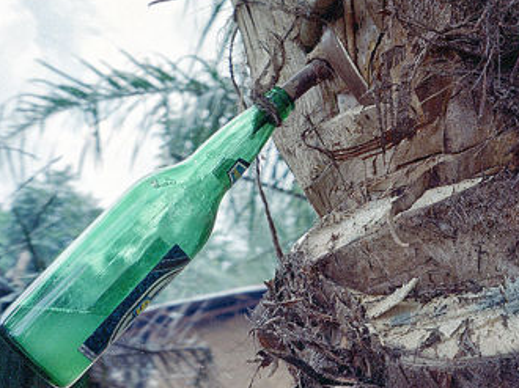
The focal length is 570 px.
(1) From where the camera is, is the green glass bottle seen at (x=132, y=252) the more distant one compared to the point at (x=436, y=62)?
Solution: Yes
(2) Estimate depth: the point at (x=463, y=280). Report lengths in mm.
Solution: The camera is 351 mm from the point at (x=463, y=280).
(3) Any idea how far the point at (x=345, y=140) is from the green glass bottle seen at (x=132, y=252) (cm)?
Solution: About 18.3 cm.
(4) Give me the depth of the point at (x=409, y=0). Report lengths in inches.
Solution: Looks like 14.6 in.
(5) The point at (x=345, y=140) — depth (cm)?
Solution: I'd say 39.6 cm.
